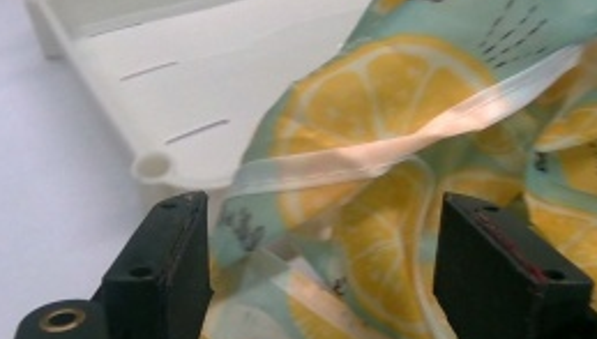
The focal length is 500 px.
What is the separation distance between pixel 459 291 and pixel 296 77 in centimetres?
22.0

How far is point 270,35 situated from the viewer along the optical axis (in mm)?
327

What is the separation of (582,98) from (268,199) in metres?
0.087

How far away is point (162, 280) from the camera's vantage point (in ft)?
0.225

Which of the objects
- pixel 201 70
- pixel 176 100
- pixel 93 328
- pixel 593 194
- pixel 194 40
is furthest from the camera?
pixel 194 40

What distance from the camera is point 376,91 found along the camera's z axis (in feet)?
0.329

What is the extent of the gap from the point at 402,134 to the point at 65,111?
0.218 metres

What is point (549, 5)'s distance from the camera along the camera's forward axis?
0.409 feet

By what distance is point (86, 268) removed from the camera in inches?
7.63

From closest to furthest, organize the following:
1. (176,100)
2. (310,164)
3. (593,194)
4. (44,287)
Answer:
(310,164) < (593,194) < (44,287) < (176,100)

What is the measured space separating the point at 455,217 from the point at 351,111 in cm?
2.8

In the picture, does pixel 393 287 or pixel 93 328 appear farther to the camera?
pixel 393 287

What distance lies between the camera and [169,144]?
24.6 centimetres

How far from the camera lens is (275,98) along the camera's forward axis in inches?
11.02

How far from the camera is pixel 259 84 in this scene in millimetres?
287

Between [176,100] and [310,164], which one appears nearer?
[310,164]

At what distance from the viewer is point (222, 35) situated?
323mm

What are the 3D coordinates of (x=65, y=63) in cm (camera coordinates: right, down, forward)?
(-13.8, -6.3, 29.3)

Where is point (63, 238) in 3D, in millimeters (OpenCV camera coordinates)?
(-99, 29, 203)

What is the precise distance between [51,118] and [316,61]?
155 millimetres

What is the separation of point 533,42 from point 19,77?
269 mm

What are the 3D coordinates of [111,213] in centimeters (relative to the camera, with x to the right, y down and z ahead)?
(-8.2, 1.9, 21.5)
